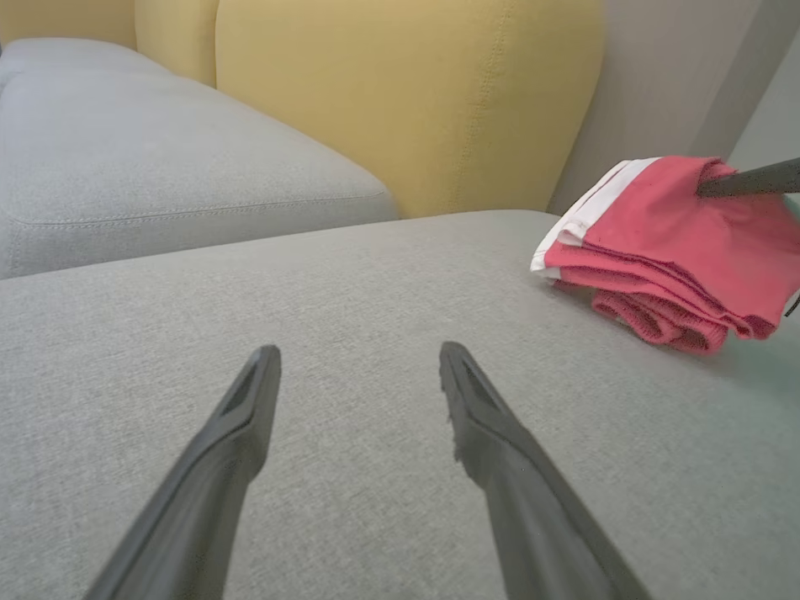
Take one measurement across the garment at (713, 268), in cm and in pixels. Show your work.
Actual size ≈ 15.3 cm
Opposite edges: (589, 190), (783, 312)
Size in pixels = √((783 − 589)² + (312 − 190)²) = 229 px
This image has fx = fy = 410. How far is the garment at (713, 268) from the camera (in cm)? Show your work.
Depth = focal length × actual size ÷ size in pixels = 410 × 15.3 ÷ 229 = 27.4 cm
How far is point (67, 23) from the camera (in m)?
1.99
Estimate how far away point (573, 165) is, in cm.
78.4
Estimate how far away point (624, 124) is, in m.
0.70
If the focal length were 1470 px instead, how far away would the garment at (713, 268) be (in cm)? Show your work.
Depth = focal length × actual size ÷ size in pixels = 1470 × 15.3 ÷ 229 = 98.2 cm
